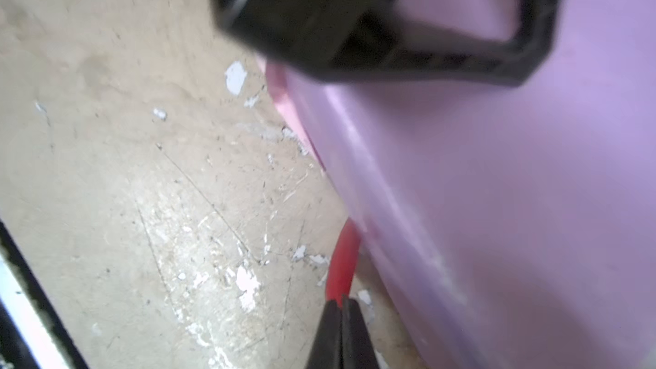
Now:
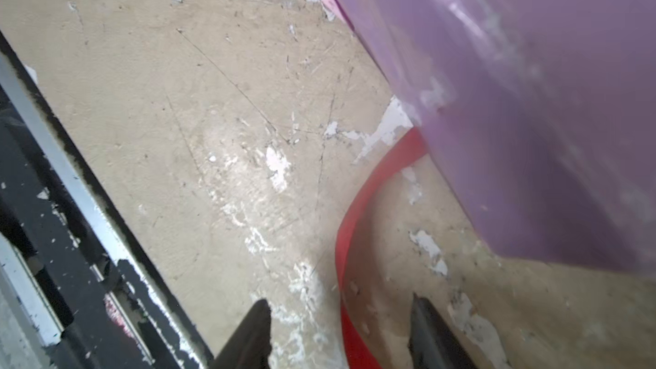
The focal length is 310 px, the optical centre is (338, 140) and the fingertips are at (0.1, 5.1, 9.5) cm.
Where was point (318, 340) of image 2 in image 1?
out of view
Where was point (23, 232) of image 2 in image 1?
out of view
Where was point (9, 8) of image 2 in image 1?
out of view
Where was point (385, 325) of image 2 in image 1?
out of view
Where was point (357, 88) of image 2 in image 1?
[325, 216]
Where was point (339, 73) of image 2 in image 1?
[310, 202]
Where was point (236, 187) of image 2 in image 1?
[204, 306]
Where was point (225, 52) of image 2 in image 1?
[204, 172]
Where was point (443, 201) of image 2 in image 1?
[391, 322]
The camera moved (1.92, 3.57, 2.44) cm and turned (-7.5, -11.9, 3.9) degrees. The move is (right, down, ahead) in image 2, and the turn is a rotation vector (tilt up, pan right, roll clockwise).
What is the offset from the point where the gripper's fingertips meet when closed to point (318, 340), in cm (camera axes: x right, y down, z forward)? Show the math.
Same point in image 1: out of view, so can't triangulate
Depth by eye ≈ 12.6 cm
Right of the camera ≈ -0.8 cm
Down from the camera ≈ 7.6 cm
Offset = (right, down, depth) - fingertips = (-0.8, 7.6, 12.6) - (0.1, 5.1, 9.5) = (-0.9, 2.5, 3.1) cm
Between the fingers? no
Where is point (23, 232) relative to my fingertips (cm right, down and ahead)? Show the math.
Same point in image 1: out of view, so can't triangulate
Depth by eye ≈ 15.4 cm
Right of the camera ≈ -15.7 cm
Down from the camera ≈ 4.3 cm
Offset = (right, down, depth) - fingertips = (-15.7, 4.3, 15.4) - (0.1, 5.1, 9.5) = (-15.8, -0.8, 5.9) cm
Between the fingers? no
